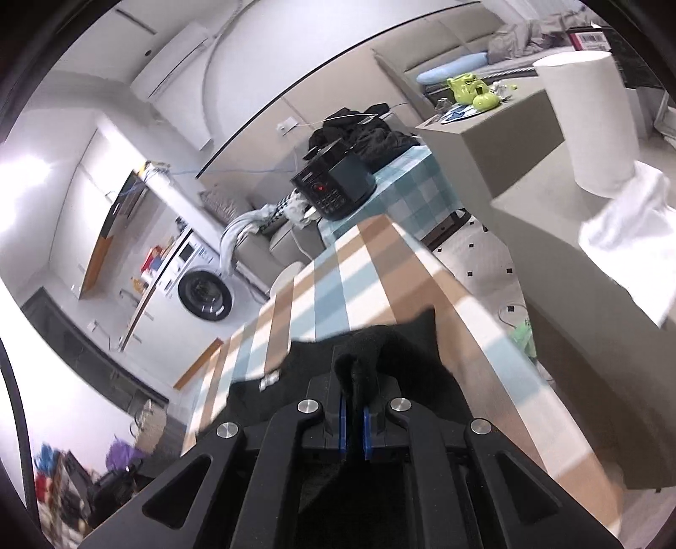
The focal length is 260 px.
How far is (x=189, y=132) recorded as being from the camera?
188.9 cm

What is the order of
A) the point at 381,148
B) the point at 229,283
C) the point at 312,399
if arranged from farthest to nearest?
the point at 229,283 → the point at 381,148 → the point at 312,399

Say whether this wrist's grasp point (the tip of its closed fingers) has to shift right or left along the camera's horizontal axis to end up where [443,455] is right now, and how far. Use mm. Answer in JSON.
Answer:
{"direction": "right", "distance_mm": 24}

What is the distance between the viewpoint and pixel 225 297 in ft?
6.736

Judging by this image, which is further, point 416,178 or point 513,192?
point 416,178

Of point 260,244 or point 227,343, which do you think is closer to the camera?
point 227,343

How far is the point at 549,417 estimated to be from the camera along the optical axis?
0.412 feet

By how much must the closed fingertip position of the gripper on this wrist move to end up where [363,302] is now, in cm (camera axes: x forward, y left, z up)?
(25.6, -2.3, 1.7)

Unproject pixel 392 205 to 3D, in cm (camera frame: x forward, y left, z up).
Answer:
(98.2, -17.7, 33.2)

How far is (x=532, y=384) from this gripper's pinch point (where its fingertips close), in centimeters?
14.8

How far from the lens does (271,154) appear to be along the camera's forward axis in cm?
222.2

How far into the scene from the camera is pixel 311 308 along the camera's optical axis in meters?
0.492

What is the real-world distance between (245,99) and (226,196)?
43.03 inches

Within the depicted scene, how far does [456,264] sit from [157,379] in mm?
3614

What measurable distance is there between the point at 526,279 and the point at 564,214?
0.123 meters

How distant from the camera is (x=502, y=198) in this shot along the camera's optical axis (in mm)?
227

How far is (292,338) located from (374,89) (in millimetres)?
2737

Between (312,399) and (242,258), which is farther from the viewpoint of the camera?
(242,258)

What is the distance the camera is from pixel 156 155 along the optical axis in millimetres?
1605

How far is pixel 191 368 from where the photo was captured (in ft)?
8.457

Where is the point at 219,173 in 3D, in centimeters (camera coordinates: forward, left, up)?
(219.6, 129.2, 116.9)

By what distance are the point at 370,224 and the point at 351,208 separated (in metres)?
0.479

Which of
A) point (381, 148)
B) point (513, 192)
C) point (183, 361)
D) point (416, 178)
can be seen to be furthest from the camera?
point (183, 361)

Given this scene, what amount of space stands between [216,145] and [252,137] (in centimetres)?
40.4

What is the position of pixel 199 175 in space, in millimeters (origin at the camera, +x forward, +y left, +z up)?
(2158, 1523, 1164)

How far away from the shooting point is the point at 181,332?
91.81 inches

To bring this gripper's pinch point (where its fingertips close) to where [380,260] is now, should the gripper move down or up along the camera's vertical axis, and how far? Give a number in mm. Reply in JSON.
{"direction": "up", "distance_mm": 84}
